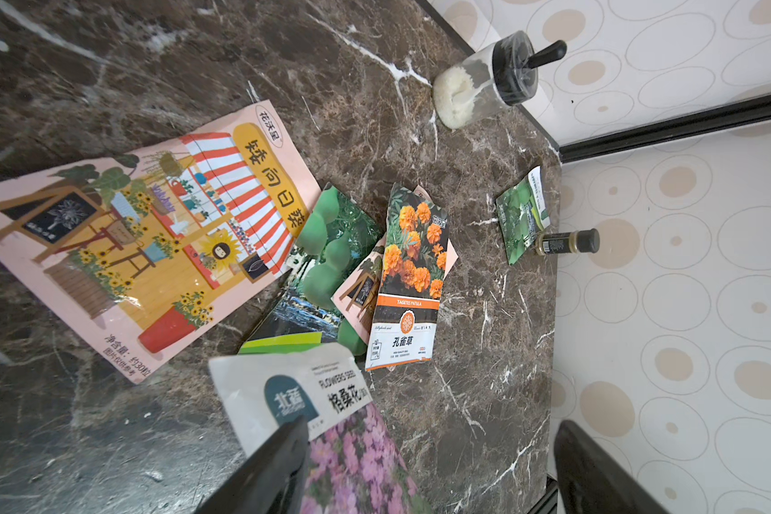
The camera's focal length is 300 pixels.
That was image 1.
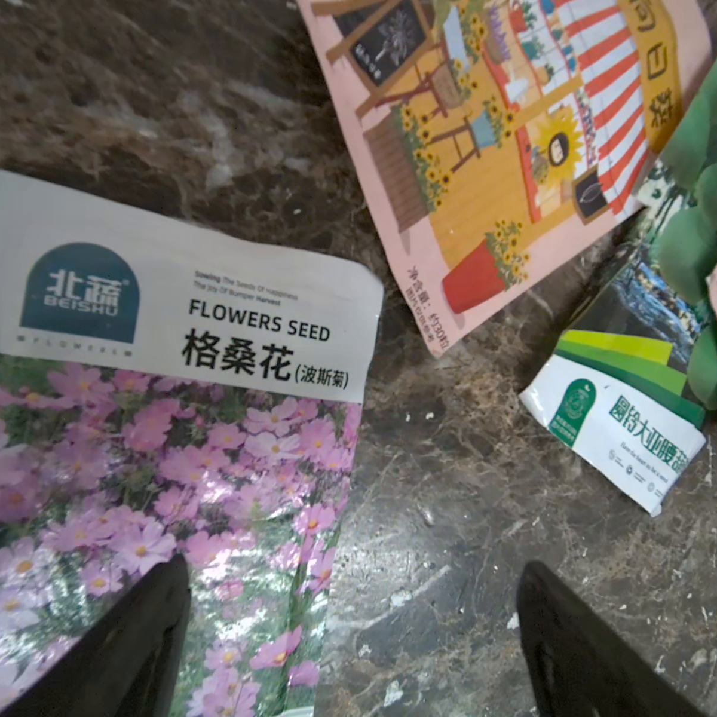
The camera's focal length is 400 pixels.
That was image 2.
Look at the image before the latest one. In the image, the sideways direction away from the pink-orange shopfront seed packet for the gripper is right.
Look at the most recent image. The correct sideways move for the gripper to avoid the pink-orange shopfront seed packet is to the left.
